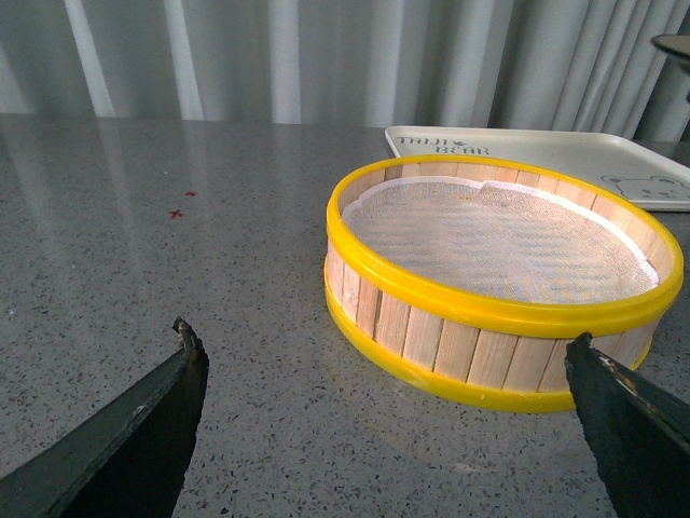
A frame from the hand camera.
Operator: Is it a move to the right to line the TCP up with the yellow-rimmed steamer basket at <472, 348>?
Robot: Yes.
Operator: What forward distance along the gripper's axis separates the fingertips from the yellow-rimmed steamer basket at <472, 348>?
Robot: 8 cm.
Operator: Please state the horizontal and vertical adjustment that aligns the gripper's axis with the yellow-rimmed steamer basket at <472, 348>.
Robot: 5 cm to the right / 7 cm down.
